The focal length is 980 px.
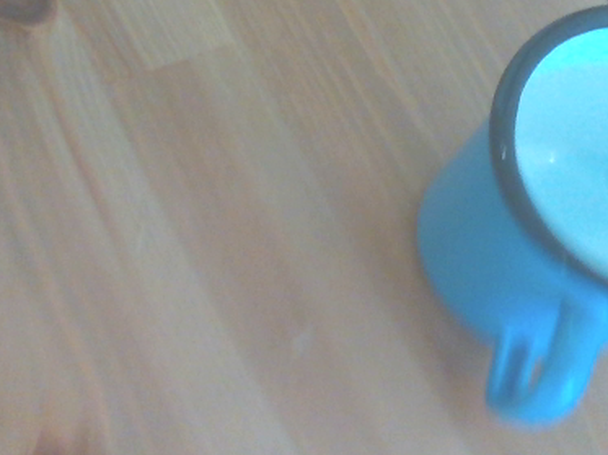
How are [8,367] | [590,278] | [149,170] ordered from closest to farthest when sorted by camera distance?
[590,278] < [8,367] < [149,170]

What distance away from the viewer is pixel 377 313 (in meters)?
0.300

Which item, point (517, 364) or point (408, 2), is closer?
point (517, 364)

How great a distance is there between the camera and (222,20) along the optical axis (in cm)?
32.3

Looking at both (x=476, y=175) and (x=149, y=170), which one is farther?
(x=149, y=170)

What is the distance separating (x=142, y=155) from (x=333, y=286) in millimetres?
71

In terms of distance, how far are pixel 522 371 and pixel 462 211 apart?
0.152 feet

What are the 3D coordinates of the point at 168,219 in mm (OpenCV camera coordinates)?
(-41, -2, 295)

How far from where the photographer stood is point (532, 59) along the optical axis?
0.827ft

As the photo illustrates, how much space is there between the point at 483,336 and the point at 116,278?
0.111 meters

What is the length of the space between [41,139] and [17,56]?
2.9 centimetres

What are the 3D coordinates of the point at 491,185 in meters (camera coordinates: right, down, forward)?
(0.047, -0.011, 0.247)

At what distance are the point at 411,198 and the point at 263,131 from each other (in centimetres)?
5.2

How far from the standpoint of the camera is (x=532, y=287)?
25.1 cm

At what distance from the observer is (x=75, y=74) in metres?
0.305

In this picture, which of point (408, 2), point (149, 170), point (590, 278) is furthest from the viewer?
point (408, 2)

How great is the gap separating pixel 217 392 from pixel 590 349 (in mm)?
102

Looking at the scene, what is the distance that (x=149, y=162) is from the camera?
300 millimetres

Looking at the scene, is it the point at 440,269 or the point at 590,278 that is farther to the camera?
the point at 440,269

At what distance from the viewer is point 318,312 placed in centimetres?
29.6

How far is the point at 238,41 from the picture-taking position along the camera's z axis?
1.055ft

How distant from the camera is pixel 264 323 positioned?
291mm

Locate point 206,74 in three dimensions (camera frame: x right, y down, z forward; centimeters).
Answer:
(-3.1, -4.9, 31.5)
